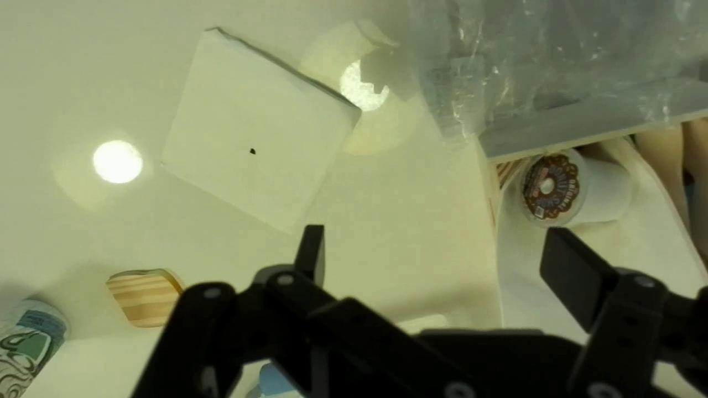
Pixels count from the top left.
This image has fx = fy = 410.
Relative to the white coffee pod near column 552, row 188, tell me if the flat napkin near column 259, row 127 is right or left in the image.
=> left
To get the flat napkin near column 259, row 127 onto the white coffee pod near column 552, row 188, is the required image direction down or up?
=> down
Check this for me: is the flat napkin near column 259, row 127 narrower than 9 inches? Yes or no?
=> yes
